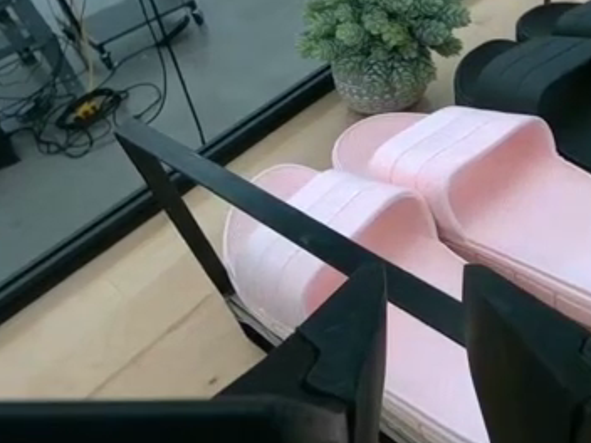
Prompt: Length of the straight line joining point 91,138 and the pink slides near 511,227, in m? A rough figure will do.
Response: 2.31 meters.

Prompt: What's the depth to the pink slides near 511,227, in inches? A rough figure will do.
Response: 11 inches.

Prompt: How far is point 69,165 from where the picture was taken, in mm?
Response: 2263 millimeters.

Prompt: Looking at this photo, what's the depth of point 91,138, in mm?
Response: 2372 millimeters.

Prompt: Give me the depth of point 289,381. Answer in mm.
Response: 64 millimeters.

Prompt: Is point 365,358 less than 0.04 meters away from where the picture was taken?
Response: No.

